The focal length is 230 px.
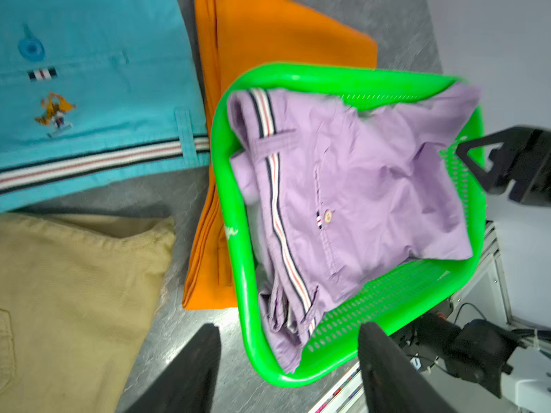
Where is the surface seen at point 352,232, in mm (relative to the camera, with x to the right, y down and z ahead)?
(104, 33, 307)

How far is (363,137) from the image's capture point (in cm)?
27.7

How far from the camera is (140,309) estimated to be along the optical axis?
9.50 inches

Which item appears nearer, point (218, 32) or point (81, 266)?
point (81, 266)

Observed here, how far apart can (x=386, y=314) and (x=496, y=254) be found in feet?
1.61

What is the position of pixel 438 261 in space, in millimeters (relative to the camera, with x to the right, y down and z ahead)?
(253, 79, 351)

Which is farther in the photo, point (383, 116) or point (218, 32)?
point (383, 116)

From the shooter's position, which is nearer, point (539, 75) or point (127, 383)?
point (127, 383)

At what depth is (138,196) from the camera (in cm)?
25.9

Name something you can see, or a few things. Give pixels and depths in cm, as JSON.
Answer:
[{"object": "turquoise pants", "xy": [77, 88], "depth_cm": 21.1}]

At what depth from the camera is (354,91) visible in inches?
9.15

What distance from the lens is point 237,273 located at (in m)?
0.18

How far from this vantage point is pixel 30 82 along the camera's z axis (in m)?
0.20

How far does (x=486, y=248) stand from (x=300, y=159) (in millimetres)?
586

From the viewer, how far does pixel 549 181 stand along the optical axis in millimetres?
197

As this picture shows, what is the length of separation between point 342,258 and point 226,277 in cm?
14.5

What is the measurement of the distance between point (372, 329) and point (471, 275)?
1.188ft

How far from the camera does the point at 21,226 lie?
206mm
